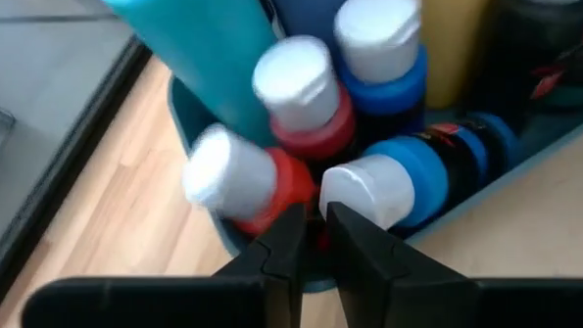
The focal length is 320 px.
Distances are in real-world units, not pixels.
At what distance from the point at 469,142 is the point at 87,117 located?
1.003 ft

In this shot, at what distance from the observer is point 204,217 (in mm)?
213

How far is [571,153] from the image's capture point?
6.24 inches

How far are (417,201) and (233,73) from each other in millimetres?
81

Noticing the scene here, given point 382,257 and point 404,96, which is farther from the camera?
point 404,96

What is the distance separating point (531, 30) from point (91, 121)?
1.056 feet

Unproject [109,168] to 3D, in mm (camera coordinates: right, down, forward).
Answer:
(-154, 4, 266)

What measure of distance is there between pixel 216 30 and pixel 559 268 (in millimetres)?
174

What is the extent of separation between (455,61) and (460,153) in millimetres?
53

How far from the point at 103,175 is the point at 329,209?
237 mm

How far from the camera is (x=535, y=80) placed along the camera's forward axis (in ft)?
0.454

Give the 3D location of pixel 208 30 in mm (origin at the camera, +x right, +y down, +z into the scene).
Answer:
(-27, -43, 102)

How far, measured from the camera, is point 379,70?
0.115 metres

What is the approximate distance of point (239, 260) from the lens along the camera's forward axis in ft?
0.217

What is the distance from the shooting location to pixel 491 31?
137 millimetres

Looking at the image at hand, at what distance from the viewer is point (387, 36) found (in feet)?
0.336

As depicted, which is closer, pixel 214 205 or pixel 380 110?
pixel 214 205

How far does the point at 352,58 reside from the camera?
0.114 meters

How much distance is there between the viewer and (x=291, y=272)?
64 millimetres

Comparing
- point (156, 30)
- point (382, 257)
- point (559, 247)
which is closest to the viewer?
point (382, 257)

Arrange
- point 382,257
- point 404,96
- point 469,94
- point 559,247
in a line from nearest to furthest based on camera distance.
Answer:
point 382,257
point 404,96
point 559,247
point 469,94

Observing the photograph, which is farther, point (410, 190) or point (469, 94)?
point (469, 94)

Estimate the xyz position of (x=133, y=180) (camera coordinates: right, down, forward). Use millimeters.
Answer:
(-125, 13, 250)
